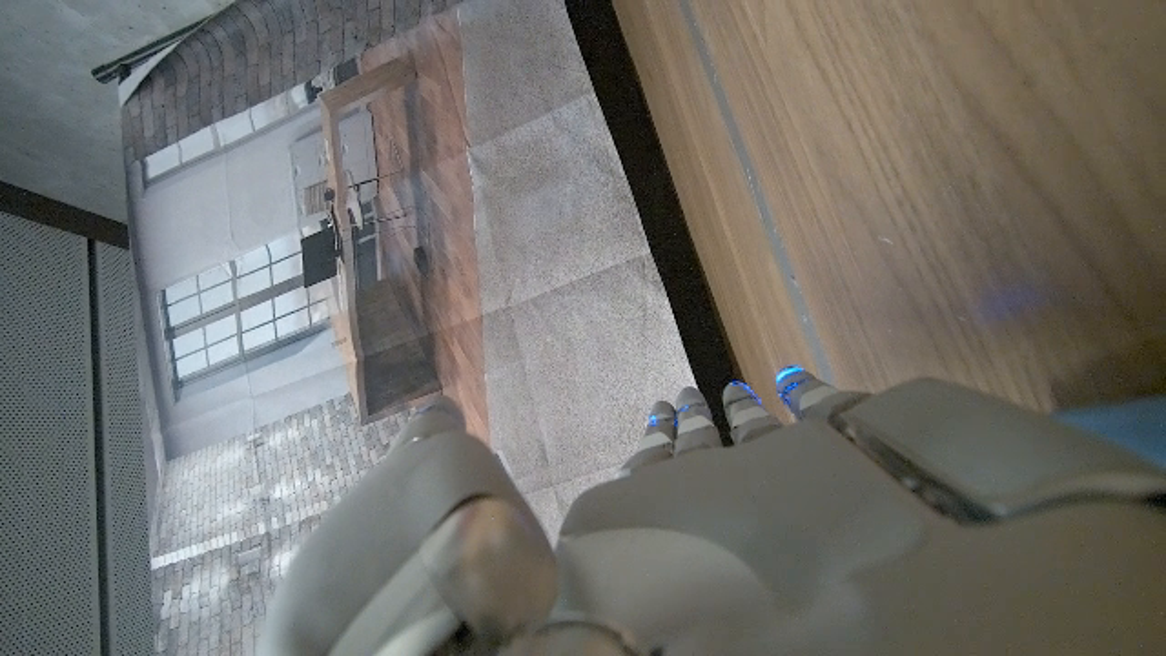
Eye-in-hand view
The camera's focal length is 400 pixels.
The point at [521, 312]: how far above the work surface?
240mm
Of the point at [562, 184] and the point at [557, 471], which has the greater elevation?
the point at [557, 471]
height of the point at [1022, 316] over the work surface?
0mm
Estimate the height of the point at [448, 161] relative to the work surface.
295mm
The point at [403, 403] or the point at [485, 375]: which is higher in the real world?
the point at [403, 403]
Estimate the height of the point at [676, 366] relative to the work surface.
72mm
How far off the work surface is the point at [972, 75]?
0mm
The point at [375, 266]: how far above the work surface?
434mm
